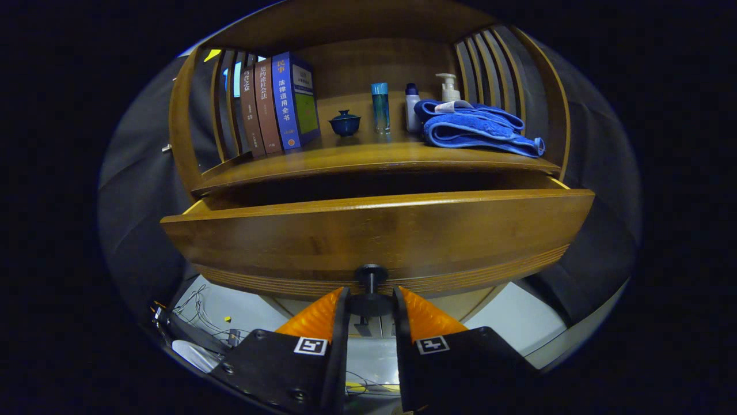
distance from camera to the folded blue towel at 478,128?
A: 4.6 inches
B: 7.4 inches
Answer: B: 7.4 inches
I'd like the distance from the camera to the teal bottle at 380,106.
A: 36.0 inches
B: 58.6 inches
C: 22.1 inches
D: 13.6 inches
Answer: D: 13.6 inches
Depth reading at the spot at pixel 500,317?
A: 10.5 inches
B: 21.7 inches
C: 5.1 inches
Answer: B: 21.7 inches
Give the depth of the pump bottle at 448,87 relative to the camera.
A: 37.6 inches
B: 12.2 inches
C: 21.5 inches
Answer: B: 12.2 inches
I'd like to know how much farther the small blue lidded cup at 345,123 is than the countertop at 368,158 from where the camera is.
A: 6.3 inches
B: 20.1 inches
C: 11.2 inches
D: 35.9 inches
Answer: A: 6.3 inches
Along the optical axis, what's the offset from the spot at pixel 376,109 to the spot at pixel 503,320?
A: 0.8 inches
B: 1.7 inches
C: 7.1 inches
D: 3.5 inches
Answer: C: 7.1 inches
